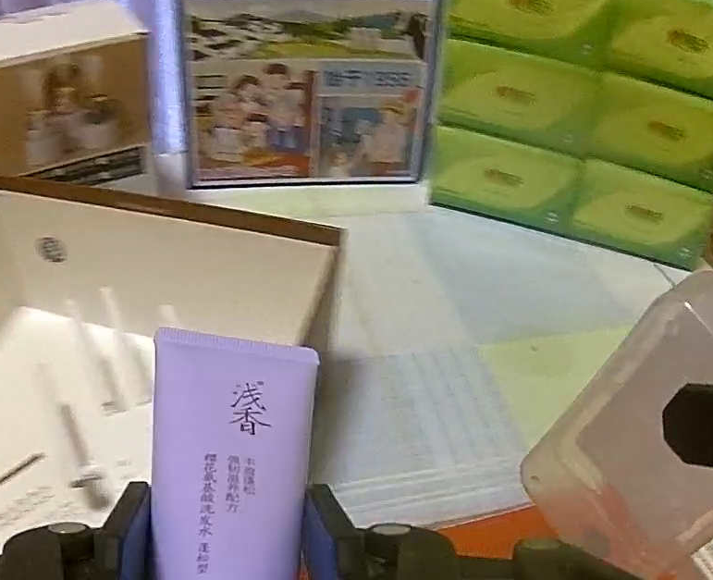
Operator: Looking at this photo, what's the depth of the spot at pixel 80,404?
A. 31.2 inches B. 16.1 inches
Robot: B. 16.1 inches
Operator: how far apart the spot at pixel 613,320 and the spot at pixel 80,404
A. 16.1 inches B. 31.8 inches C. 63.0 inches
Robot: A. 16.1 inches
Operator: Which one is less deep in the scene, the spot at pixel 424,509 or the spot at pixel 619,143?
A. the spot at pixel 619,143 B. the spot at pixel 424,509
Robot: B. the spot at pixel 424,509
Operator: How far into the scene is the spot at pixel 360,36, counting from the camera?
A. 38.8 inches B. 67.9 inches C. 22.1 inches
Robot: C. 22.1 inches
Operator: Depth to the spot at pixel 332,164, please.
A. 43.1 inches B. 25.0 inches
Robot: B. 25.0 inches
